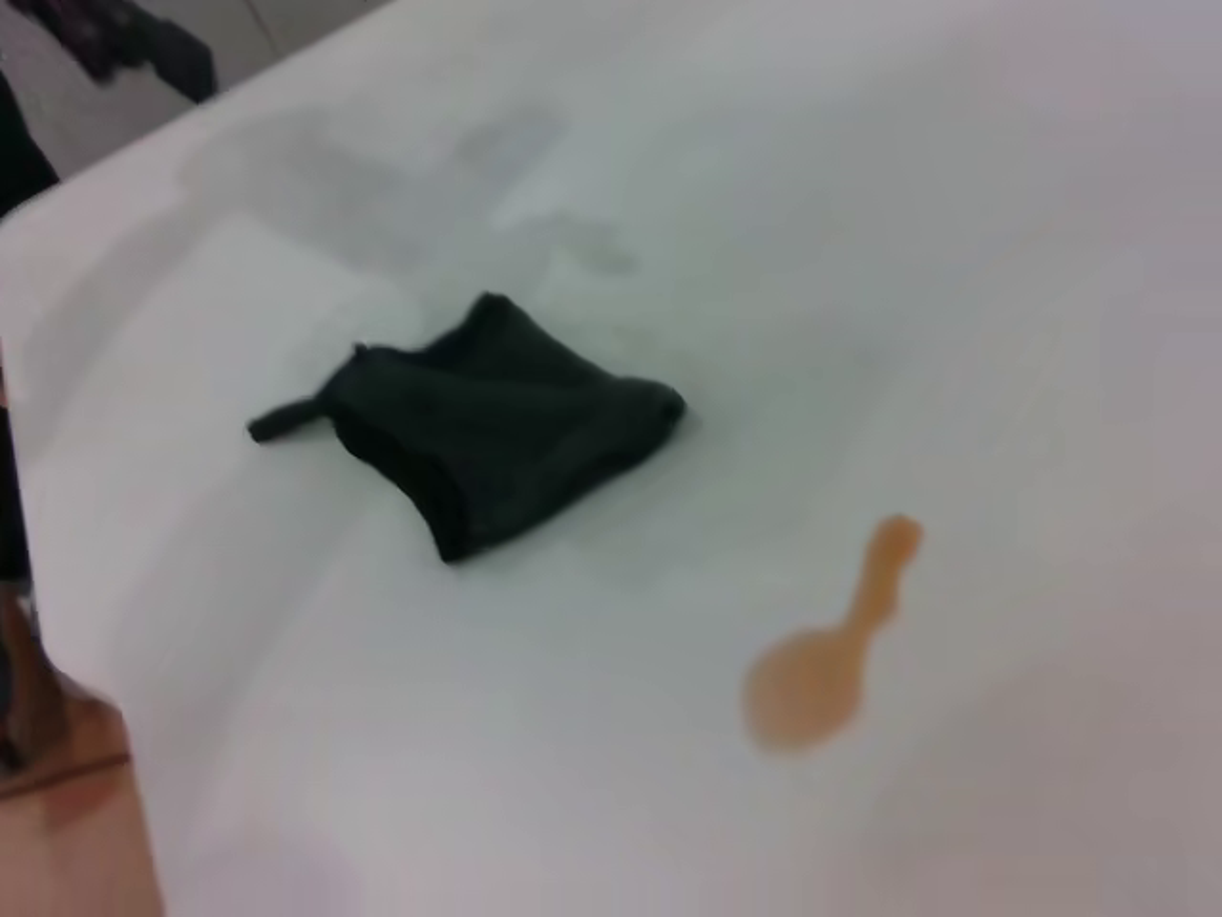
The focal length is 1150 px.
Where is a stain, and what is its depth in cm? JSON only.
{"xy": [804, 688], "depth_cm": 32.2}
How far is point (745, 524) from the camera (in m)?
0.37
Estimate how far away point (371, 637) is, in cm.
38.1
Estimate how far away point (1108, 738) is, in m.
0.29
